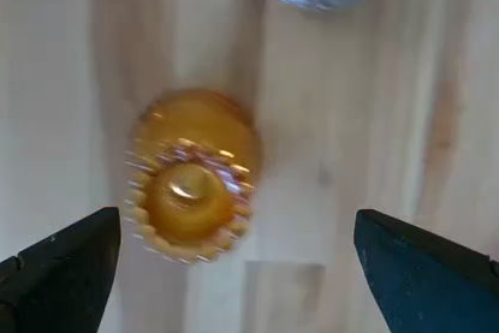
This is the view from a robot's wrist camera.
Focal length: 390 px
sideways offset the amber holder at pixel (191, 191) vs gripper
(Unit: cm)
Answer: 1.4 centimetres left.
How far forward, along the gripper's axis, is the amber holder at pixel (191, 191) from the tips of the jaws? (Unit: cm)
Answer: Approx. 1.2 centimetres.
